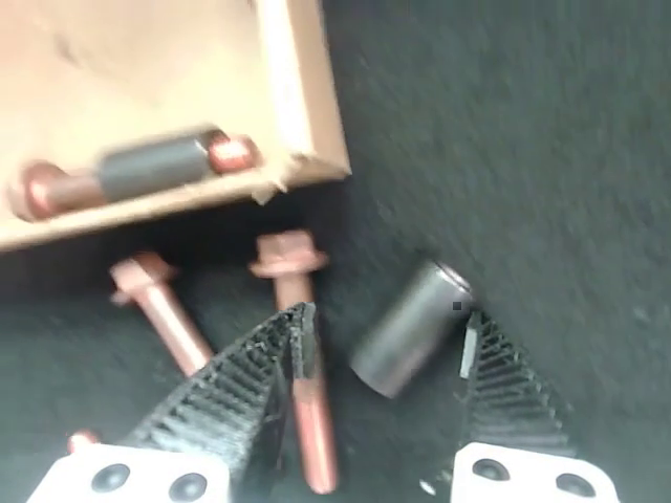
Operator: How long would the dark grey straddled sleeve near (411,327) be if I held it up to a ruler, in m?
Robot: I make the dark grey straddled sleeve near (411,327) about 0.038 m.
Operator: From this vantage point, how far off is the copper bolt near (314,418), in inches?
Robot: Around 5.1 in.
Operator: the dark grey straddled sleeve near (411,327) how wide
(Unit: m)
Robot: Probably around 0.016 m.
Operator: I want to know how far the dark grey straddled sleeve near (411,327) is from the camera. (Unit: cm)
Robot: Somewhere near 12.4 cm.
